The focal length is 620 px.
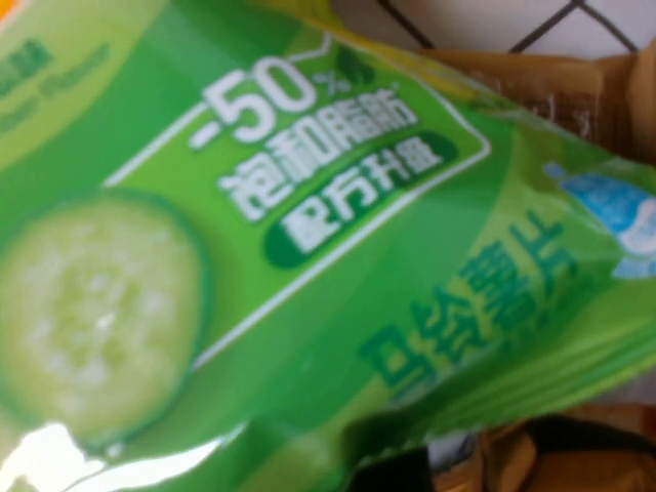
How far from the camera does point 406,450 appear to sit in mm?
87

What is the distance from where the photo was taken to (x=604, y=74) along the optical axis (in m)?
0.163

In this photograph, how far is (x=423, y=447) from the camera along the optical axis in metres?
0.089

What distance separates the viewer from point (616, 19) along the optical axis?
18.0cm

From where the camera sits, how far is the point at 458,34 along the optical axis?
17.9cm

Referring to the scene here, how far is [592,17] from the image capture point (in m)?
0.181

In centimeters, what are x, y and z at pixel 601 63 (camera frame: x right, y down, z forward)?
(7.2, -5.1, 16.5)

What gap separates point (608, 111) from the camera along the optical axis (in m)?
0.161

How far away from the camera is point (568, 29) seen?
7.10 inches

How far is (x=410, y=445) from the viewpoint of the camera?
0.289 feet
